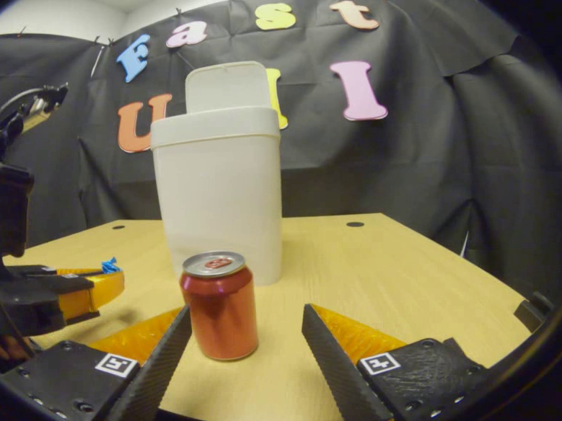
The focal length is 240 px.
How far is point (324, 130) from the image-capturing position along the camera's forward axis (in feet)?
2.542

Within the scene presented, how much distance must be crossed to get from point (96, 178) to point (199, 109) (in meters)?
0.889

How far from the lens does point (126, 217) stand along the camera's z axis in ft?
3.038

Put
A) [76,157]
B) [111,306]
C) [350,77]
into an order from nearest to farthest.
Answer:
[111,306], [350,77], [76,157]

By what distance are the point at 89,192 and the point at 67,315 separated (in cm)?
113.4

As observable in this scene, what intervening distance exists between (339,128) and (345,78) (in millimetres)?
237

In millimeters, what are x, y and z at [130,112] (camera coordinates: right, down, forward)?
(-717, -558, 852)

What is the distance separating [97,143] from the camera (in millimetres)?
867

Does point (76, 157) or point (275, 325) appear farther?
point (76, 157)

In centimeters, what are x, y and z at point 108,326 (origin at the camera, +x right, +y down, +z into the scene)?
(-20.8, 16.9, 19.2)

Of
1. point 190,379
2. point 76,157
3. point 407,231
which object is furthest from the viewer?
point 76,157

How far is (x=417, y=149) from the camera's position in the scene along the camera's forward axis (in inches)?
28.59

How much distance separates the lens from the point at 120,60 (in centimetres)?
80.7

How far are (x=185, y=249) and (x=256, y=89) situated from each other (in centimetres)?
40.7

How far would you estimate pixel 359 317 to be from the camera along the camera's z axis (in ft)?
0.781

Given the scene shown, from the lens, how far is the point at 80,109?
0.789 meters

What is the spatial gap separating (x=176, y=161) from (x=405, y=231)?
1.912 ft

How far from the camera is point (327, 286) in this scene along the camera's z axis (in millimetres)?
328

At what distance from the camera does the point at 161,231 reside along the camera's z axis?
2.287 ft

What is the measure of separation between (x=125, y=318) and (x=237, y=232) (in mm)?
213

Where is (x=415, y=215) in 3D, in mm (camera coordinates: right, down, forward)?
(520, 23, 774)

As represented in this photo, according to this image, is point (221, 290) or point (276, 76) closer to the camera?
point (221, 290)
